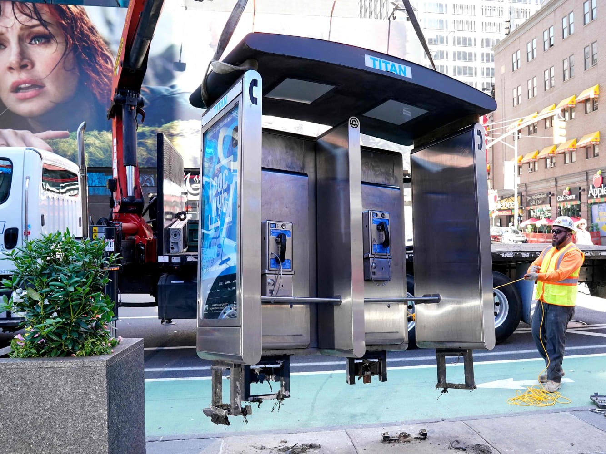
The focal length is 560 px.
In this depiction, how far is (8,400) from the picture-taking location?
9.60 feet

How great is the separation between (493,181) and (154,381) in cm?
5537

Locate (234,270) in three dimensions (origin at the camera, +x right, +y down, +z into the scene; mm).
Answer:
(-438, 282, 3590)

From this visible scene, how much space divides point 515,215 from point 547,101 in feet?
49.2

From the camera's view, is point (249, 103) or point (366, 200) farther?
point (366, 200)

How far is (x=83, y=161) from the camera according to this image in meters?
7.86

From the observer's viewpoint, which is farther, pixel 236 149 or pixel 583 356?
pixel 583 356

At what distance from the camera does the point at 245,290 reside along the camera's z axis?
3.45m

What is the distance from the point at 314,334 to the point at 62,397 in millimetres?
2326

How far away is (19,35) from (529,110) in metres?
36.7

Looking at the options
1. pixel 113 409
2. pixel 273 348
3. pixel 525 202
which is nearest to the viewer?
pixel 113 409

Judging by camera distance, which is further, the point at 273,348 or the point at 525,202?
the point at 525,202

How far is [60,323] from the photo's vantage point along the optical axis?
122 inches

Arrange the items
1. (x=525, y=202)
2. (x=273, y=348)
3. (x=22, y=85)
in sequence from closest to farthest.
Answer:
1. (x=273, y=348)
2. (x=22, y=85)
3. (x=525, y=202)

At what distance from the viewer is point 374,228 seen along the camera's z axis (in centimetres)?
516

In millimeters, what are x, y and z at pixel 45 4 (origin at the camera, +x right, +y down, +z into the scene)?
(-12332, -10692, 26919)

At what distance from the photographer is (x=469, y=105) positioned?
4514 millimetres

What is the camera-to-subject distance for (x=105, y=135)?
26402 millimetres

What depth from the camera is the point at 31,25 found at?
2699 cm

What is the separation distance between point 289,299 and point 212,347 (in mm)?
705

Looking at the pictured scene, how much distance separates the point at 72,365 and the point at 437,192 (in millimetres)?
3464

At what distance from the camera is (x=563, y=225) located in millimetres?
5995

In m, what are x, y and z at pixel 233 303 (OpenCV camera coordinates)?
(-0.45, 0.49, 3.60)
